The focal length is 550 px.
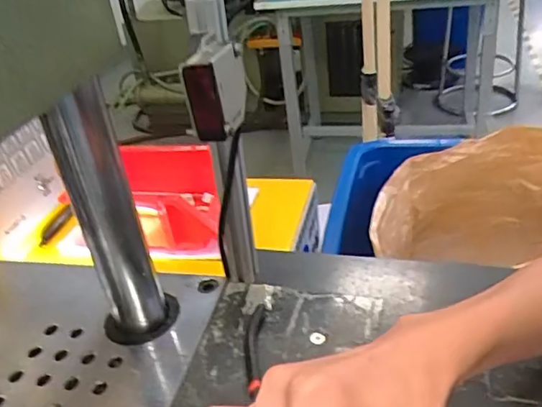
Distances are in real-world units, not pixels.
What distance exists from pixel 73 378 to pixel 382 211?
549 millimetres

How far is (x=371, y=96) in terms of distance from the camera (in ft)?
5.196

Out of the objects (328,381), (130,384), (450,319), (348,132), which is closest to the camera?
(328,381)

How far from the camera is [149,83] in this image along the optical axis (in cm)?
263.4

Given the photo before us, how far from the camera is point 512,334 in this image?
307mm

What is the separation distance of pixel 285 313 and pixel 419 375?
0.667 ft

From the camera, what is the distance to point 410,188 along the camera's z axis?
0.948 metres

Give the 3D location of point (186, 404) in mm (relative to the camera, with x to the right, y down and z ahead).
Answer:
(-60, 142, 392)

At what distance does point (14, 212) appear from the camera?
65.9 centimetres

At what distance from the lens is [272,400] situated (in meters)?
0.249

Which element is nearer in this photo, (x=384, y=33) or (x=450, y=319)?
(x=450, y=319)

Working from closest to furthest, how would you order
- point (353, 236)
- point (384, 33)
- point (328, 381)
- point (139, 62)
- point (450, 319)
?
point (328, 381) → point (450, 319) → point (353, 236) → point (384, 33) → point (139, 62)

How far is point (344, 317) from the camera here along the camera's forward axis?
0.451m

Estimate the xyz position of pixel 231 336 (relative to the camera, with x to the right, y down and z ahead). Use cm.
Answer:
(-3.1, 10.7, 44.3)

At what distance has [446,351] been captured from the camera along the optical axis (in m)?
0.281

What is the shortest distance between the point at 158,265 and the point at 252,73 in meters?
2.136

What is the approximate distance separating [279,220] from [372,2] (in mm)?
1225

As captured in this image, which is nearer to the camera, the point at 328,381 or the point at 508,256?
the point at 328,381

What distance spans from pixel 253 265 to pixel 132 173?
29.2 cm

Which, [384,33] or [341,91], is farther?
[341,91]

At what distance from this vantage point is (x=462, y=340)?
28.9 centimetres

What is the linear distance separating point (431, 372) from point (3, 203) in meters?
0.546

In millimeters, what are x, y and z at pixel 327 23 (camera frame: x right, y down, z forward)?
(226, -722, 2225)
